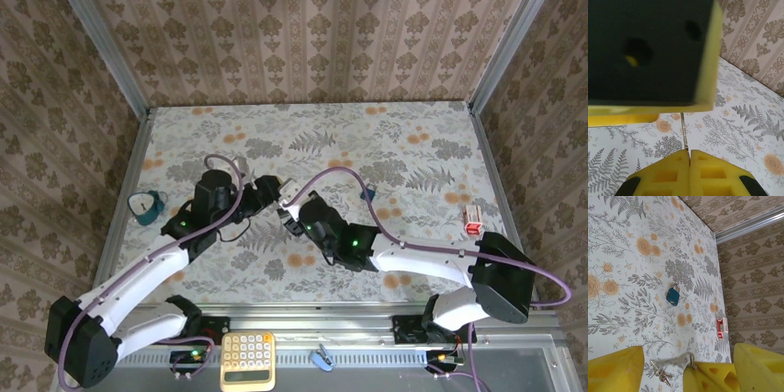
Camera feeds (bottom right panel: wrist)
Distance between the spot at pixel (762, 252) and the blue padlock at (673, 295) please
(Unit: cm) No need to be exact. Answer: 54cm
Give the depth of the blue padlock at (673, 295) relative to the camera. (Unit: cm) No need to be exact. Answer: 43cm
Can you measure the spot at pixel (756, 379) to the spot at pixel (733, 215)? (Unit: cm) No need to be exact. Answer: 80cm
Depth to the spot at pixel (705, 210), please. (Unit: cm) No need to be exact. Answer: 68cm
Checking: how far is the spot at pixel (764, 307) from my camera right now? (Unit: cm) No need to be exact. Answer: 70cm
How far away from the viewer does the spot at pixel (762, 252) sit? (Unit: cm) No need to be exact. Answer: 74cm
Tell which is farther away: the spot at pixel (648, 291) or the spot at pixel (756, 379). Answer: the spot at pixel (648, 291)
